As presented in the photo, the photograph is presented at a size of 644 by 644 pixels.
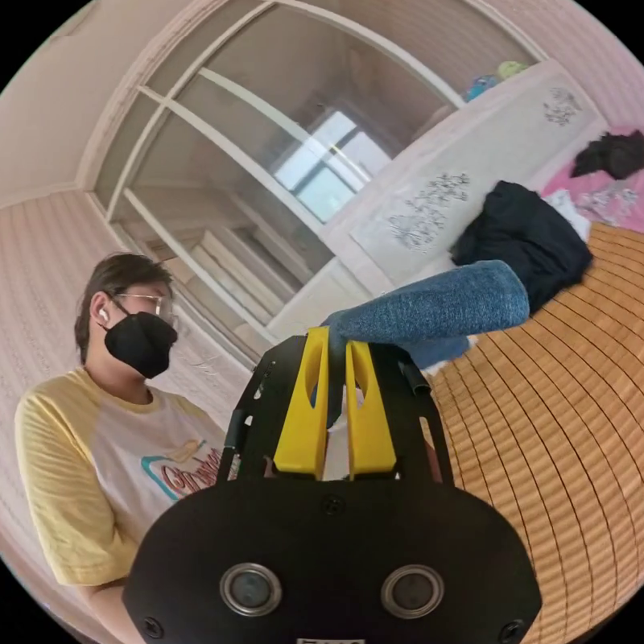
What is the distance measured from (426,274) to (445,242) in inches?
6.87

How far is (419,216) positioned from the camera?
89.6cm

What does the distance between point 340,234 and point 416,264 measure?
15.29 inches

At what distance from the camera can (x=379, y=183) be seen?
89.7cm

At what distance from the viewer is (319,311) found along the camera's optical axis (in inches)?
53.81

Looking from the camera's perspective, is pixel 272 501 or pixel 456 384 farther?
pixel 456 384

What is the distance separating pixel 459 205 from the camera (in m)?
0.82

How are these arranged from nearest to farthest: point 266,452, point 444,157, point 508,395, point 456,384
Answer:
point 266,452 → point 508,395 → point 456,384 → point 444,157

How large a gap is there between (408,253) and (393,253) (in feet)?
0.24

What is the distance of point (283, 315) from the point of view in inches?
57.08

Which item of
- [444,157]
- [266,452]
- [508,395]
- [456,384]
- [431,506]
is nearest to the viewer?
[431,506]

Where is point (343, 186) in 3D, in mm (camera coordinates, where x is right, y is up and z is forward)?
(98, 674, 1004)

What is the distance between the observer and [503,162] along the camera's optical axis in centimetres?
67.6

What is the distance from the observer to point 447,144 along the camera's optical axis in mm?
737

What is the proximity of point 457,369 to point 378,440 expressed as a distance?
2.168ft

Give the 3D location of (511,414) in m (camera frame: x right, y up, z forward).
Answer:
(0.407, -0.197, 0.351)

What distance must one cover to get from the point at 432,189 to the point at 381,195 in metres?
0.23

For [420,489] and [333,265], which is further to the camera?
[333,265]

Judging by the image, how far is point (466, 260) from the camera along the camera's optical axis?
0.67m

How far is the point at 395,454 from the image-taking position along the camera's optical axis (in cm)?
5.8

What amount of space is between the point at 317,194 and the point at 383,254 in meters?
0.46

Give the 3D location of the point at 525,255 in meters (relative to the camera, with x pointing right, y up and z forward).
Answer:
(0.602, 0.205, 0.484)

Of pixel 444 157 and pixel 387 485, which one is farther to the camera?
pixel 444 157
